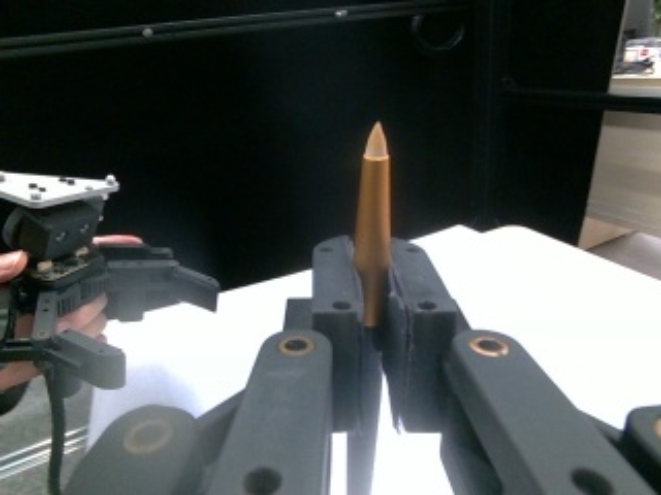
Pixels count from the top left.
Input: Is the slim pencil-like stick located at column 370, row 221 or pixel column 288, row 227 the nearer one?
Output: slim pencil-like stick located at column 370, row 221
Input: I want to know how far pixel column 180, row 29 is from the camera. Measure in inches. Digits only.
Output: 45.0
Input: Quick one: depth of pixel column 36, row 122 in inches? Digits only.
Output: 42.7
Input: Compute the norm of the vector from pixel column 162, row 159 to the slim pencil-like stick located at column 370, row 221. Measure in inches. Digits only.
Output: 49.4
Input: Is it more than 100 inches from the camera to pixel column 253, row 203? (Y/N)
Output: N
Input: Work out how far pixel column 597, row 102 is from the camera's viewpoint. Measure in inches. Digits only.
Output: 45.5
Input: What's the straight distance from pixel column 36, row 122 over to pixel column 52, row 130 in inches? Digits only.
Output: 1.5
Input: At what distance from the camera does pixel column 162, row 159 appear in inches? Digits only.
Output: 48.3
